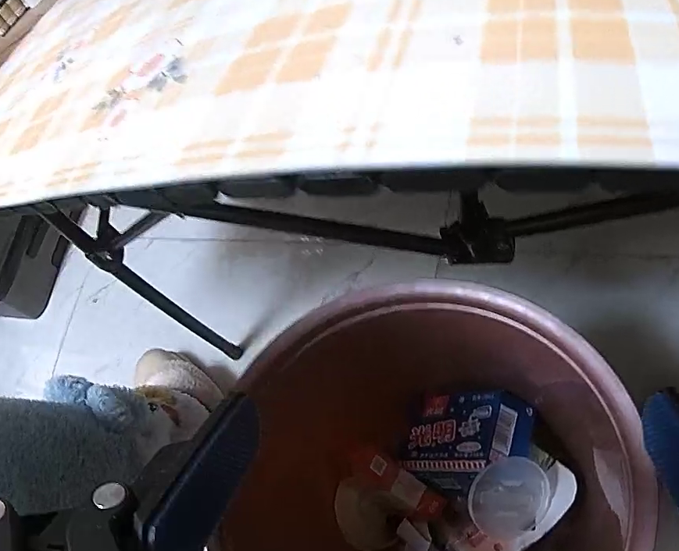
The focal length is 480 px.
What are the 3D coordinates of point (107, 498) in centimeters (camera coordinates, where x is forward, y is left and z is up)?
(7.8, 4.7, -4.1)

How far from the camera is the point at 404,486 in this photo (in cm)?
35.6

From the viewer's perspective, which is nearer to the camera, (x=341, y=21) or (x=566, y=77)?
(x=566, y=77)

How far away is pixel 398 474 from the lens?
358 millimetres

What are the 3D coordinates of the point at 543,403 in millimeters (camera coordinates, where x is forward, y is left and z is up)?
(338, -153, -101)

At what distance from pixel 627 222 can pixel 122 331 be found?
0.900 meters

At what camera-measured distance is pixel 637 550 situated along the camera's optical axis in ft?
0.562

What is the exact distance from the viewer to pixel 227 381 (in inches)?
28.67

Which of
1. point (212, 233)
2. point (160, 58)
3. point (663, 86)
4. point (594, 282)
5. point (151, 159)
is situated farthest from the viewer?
point (212, 233)

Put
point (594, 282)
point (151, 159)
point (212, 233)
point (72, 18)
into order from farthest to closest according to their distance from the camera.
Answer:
point (212, 233)
point (594, 282)
point (72, 18)
point (151, 159)

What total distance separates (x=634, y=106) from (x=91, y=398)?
50.0 cm

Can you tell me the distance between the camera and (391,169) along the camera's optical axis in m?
0.130

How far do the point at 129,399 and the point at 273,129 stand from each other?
0.408 metres

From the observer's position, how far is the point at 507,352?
29.9 centimetres

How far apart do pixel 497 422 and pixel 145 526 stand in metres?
0.330

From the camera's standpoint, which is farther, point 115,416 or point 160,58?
point 115,416

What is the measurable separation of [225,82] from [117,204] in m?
0.069

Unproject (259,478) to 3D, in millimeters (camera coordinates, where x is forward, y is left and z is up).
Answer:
(314, 62, -140)

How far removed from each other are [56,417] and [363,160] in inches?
15.59

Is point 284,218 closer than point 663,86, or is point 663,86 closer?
point 663,86

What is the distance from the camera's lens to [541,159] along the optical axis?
0.364 ft

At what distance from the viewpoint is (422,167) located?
0.125 metres

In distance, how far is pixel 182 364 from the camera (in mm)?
680
